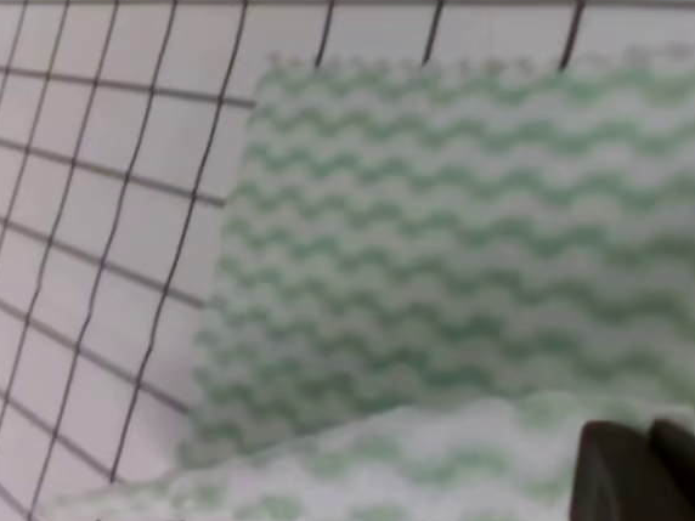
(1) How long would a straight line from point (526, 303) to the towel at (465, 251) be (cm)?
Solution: 2.4 centimetres
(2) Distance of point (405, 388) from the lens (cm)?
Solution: 22.5 centimetres
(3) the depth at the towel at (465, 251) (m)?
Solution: 0.221 metres
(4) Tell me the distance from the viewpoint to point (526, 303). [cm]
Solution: 20.9 centimetres
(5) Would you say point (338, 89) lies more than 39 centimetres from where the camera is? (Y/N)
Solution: N
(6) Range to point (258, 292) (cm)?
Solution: 26.6 centimetres
